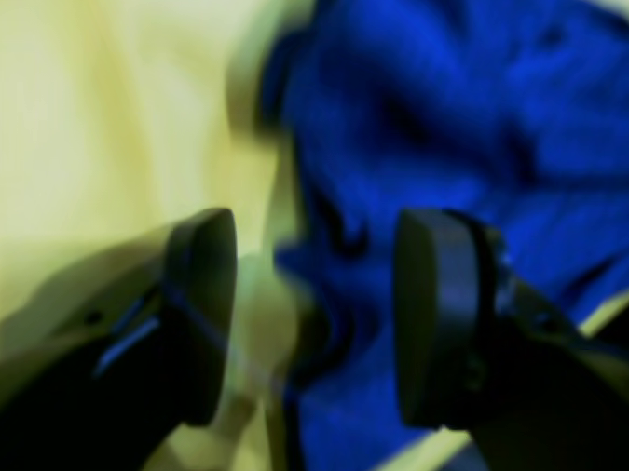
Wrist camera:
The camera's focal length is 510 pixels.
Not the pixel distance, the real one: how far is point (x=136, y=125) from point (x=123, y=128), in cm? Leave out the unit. 0.3
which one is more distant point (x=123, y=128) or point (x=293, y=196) point (x=293, y=196)
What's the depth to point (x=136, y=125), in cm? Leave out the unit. 11.5
